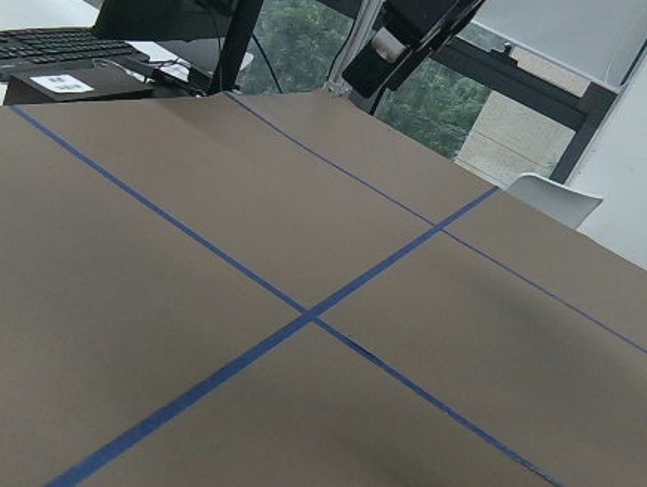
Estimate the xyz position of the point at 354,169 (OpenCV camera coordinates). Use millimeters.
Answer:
(45, -106, 979)

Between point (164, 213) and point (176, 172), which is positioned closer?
point (164, 213)

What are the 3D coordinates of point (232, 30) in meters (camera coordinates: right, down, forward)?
(-0.158, -0.371, 1.186)

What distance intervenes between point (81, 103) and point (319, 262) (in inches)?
13.16

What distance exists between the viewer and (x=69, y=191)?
1.985 feet

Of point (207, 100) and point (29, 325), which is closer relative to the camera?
point (29, 325)

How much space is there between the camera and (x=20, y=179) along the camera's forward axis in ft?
1.928

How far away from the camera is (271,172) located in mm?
841

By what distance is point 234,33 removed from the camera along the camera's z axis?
1.189 meters

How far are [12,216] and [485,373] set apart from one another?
1.395ft

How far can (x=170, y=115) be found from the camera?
85.8 centimetres

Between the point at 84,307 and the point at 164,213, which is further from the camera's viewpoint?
the point at 164,213

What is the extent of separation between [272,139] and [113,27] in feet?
0.890

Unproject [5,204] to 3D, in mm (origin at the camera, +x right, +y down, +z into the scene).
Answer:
(-251, -31, 546)

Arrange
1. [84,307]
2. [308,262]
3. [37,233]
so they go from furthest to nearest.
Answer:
[308,262] → [37,233] → [84,307]

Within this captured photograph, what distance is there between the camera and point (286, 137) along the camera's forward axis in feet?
3.185

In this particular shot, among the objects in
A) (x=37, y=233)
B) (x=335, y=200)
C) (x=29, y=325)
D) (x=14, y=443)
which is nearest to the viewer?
(x=14, y=443)

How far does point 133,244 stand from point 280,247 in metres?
0.158

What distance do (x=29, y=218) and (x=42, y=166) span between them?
9.5 centimetres

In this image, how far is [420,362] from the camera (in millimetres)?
605

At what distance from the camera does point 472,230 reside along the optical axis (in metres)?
0.966

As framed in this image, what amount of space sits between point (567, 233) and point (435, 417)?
2.298 feet

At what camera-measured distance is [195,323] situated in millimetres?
519
